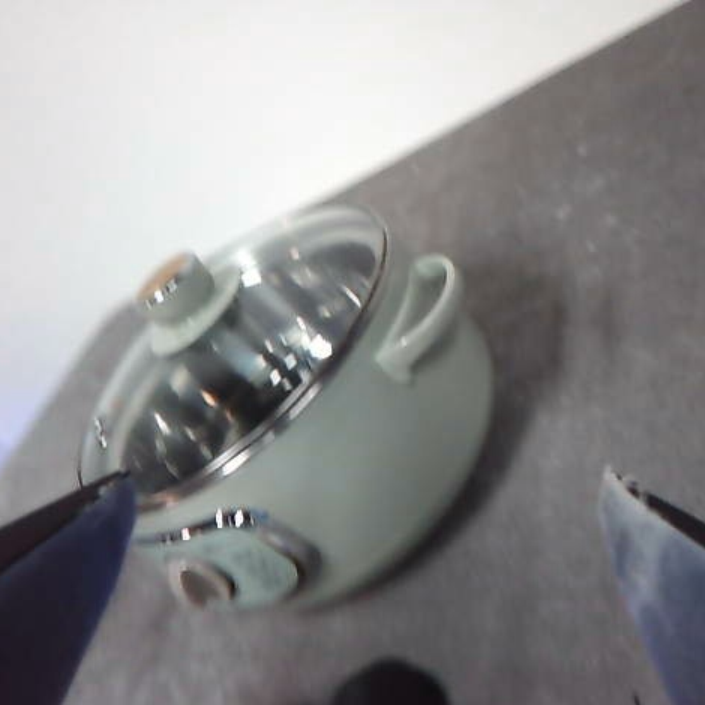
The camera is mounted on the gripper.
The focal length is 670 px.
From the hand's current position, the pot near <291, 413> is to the left.
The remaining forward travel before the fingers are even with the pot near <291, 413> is 17.2 cm.
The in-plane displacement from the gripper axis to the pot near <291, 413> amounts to 4.2 cm left and 6.7 cm down.
